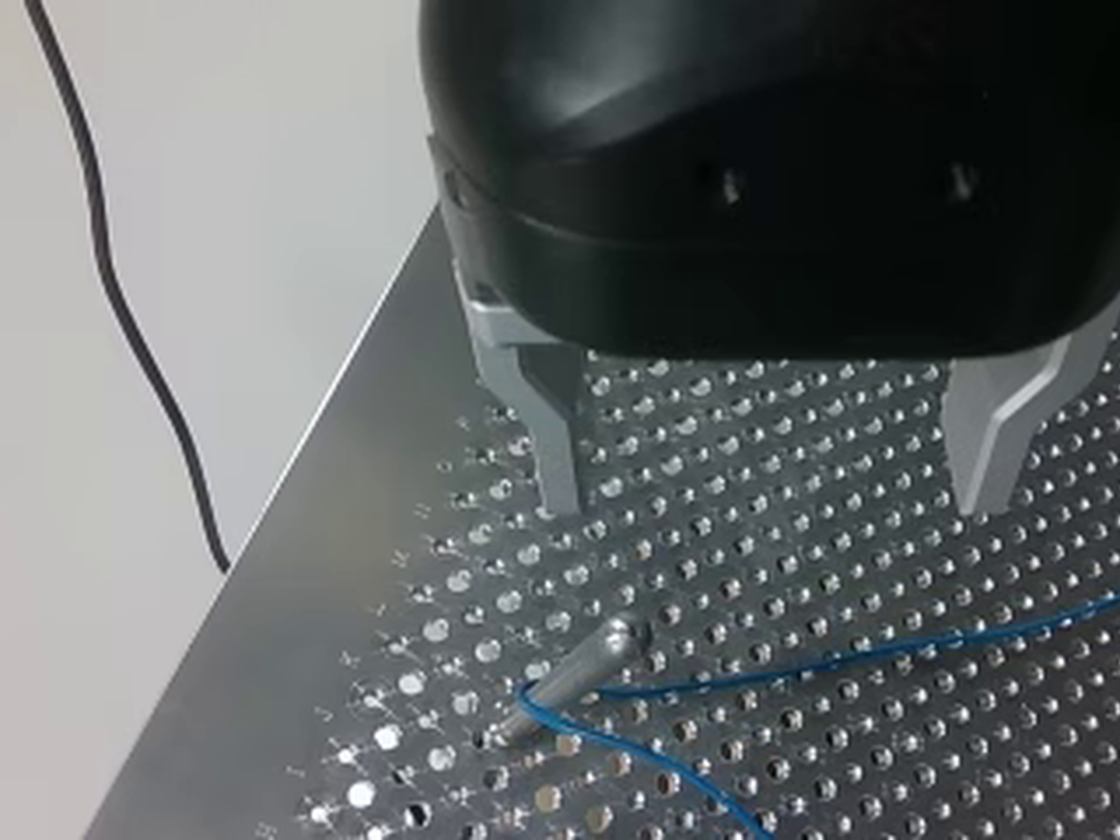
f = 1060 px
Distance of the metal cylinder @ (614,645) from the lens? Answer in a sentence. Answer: Along the camera's viewing axis, the metal cylinder @ (614,645) is 24.7 cm out.
